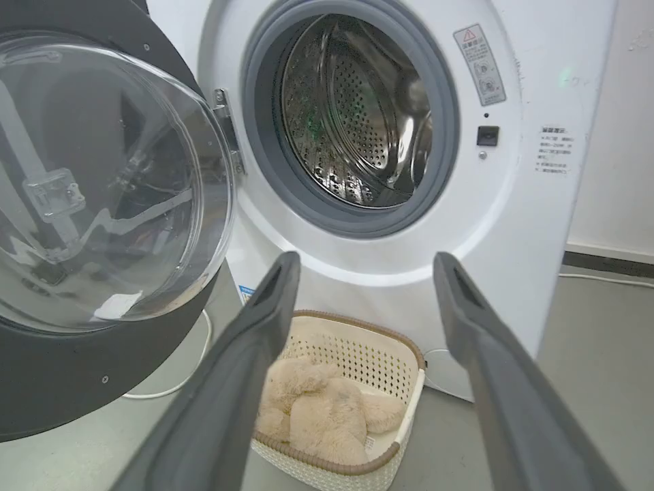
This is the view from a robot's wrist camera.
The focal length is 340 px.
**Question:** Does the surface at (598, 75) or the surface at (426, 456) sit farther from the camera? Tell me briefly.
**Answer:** The farther one is the surface at (426, 456).

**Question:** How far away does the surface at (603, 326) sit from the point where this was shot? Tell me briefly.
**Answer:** It's roughly 68.3 cm from the lens.

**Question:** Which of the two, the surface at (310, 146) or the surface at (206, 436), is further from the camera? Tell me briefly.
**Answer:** The surface at (310, 146) is further away.

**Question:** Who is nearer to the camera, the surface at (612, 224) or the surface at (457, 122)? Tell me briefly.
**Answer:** Closer: the surface at (457, 122)

